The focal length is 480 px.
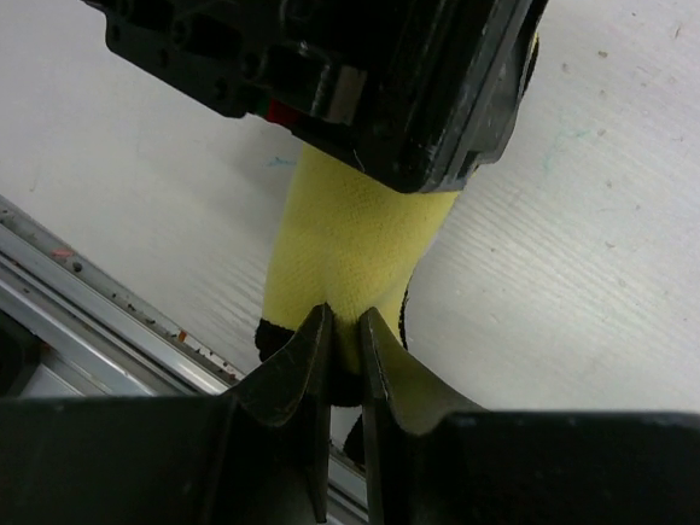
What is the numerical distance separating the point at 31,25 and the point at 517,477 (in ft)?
0.875

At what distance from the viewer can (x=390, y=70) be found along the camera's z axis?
0.077 meters

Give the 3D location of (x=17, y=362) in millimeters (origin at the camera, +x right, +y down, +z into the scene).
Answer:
(-135, 41, 191)

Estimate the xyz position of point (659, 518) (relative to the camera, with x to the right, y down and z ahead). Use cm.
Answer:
(1.9, 1.6, 2.9)

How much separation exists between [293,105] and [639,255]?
162 mm

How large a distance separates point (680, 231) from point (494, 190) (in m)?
0.072

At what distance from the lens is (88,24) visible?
0.209 meters

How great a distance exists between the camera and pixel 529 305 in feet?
0.606

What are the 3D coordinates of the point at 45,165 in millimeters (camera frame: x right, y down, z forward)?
(-134, -43, 207)

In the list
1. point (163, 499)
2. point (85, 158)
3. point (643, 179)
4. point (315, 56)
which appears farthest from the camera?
point (85, 158)

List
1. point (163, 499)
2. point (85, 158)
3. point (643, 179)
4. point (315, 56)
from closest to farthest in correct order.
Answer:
point (163, 499) < point (315, 56) < point (643, 179) < point (85, 158)

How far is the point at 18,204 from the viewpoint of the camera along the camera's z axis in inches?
8.18

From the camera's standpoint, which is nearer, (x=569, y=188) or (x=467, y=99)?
(x=467, y=99)

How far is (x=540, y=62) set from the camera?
0.189 metres

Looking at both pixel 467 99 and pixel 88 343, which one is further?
pixel 88 343

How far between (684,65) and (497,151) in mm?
106

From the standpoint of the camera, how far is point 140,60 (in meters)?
0.101

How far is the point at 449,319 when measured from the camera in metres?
0.187

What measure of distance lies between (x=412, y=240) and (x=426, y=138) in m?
0.069

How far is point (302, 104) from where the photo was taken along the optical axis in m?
0.074

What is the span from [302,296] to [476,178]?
8.9 centimetres

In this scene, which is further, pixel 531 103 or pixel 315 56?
pixel 531 103

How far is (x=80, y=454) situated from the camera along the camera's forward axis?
32mm
